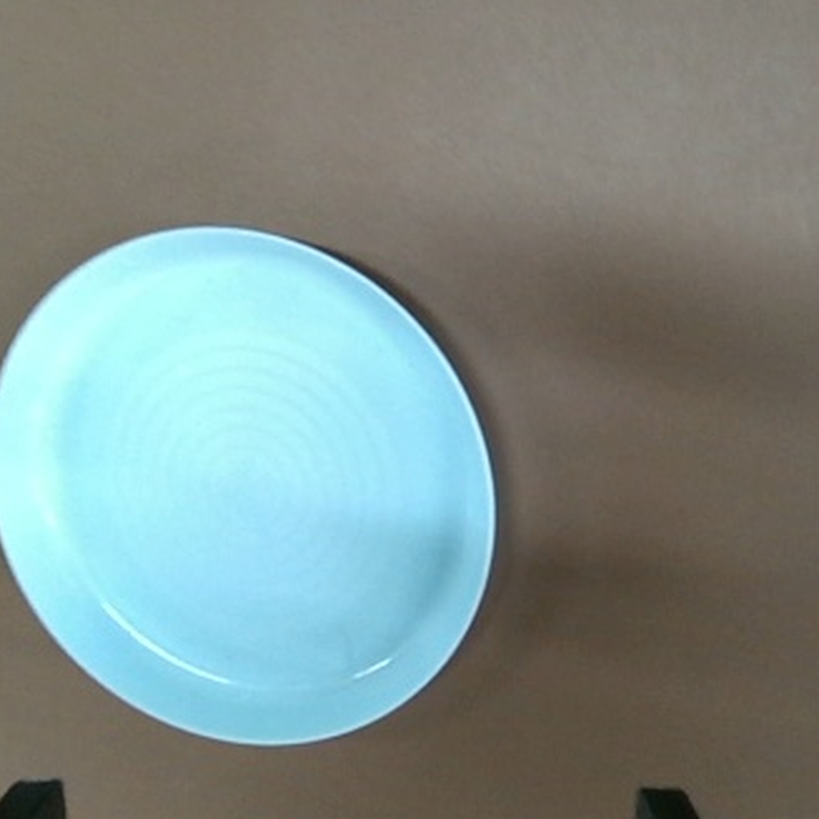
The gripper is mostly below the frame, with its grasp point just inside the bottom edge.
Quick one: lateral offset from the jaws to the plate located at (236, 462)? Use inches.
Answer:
left 2.1
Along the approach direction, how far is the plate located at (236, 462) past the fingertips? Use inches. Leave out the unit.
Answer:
7.3
